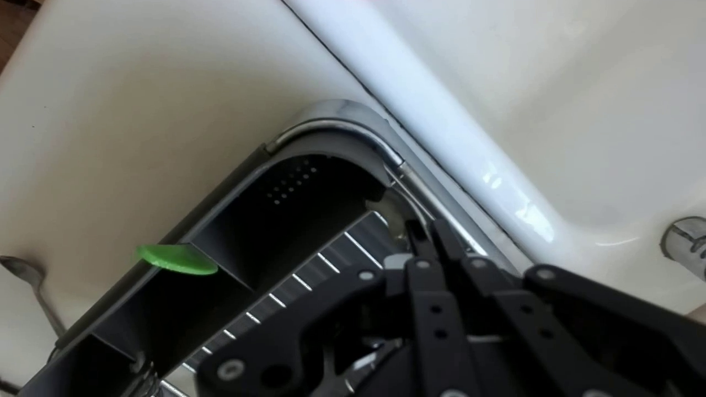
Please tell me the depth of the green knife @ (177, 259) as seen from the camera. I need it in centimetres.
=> 18.8 cm
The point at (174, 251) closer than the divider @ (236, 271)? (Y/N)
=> Y
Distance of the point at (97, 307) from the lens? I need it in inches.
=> 10.4 in
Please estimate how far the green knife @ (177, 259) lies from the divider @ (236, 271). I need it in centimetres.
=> 4.8 cm
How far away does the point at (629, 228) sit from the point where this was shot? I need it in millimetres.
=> 377 mm
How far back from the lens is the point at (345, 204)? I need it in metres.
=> 0.224 m
